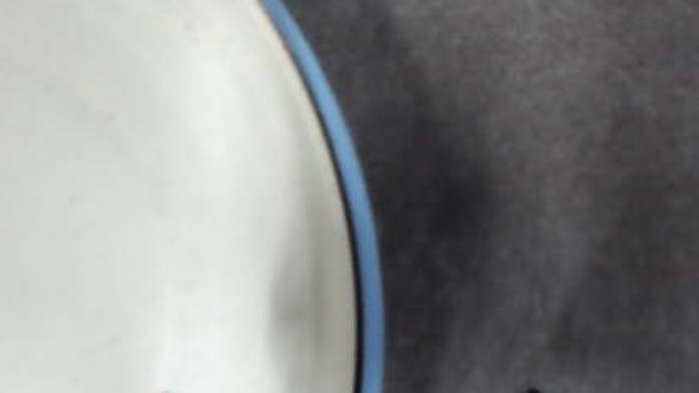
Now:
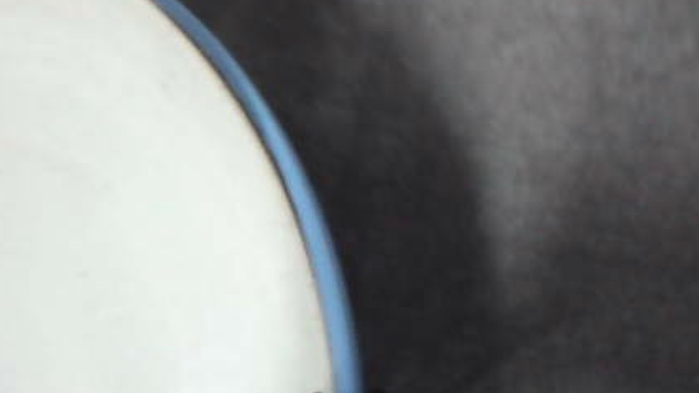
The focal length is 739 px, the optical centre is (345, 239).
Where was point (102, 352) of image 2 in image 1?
out of view
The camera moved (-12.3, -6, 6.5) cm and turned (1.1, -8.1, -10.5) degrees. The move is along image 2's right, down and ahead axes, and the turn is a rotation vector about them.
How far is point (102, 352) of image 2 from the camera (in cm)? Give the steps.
In image 1: out of view, so can't triangulate
Depth: about 16.0 cm
